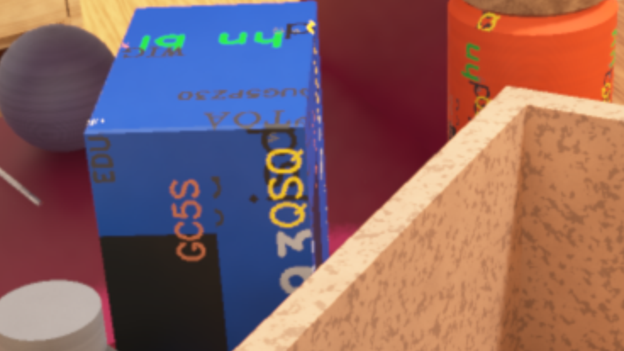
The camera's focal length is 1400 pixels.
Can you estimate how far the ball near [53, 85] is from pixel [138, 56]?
0.27 m
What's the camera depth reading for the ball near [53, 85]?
0.70 m
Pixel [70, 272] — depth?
0.63 m
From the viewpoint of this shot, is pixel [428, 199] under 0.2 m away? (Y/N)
N
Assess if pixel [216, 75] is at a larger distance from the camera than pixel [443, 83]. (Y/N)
N
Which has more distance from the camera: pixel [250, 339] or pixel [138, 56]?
Pixel [138, 56]
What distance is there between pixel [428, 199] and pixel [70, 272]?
0.25 m
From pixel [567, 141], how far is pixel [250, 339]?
0.17 m
